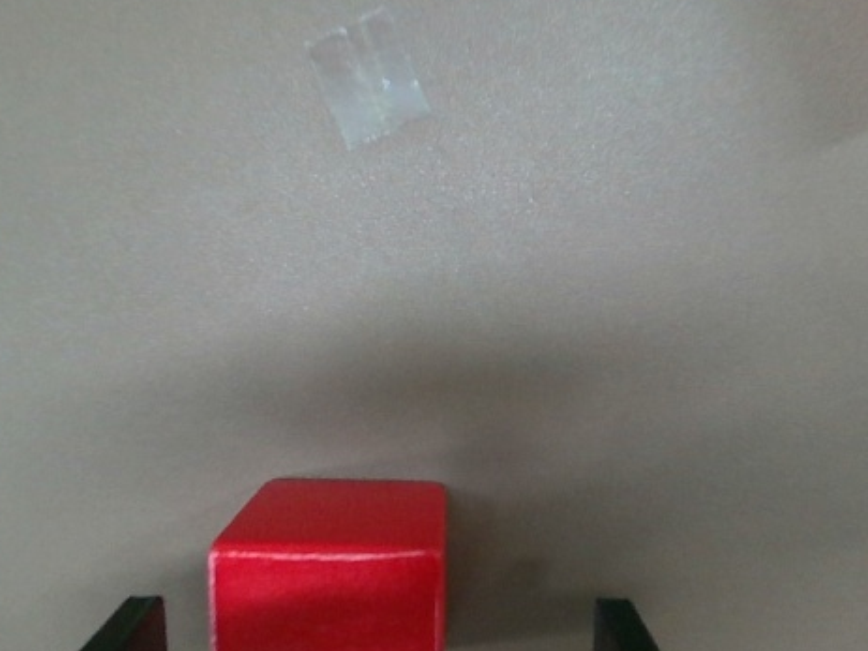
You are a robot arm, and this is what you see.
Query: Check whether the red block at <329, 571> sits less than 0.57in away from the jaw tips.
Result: no
